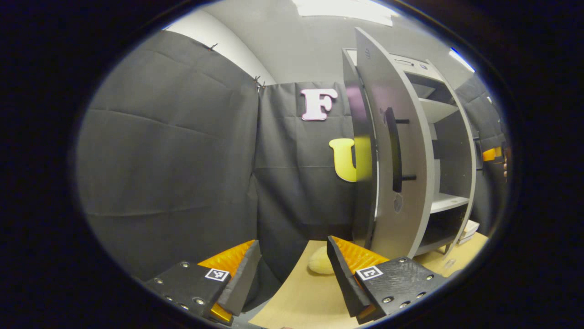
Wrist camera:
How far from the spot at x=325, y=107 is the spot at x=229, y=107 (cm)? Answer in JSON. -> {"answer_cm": 65.8}
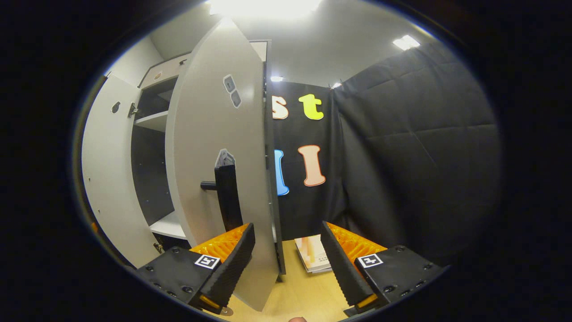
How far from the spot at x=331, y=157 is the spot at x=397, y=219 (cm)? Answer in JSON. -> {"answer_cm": 70.1}
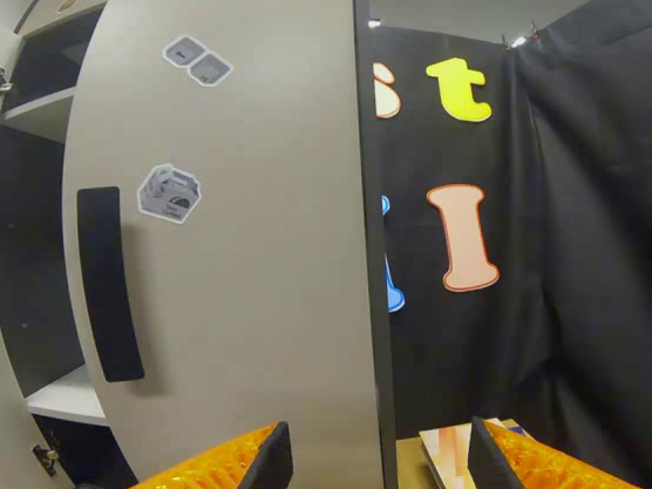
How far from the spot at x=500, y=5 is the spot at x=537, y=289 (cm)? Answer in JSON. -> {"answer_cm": 120.5}
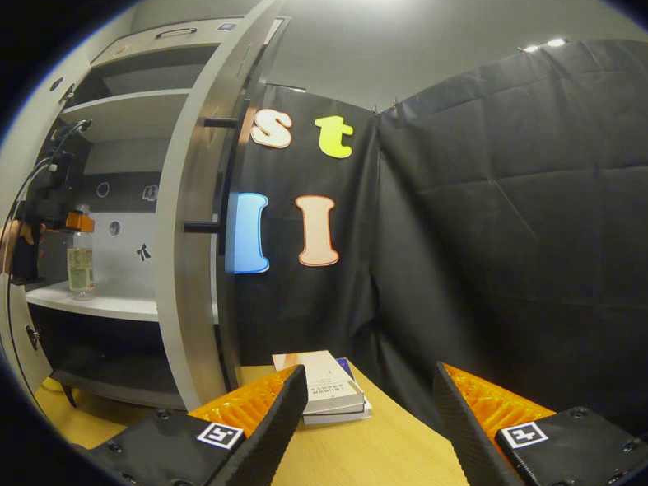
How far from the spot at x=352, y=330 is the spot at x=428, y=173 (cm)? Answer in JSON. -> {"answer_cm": 81.2}
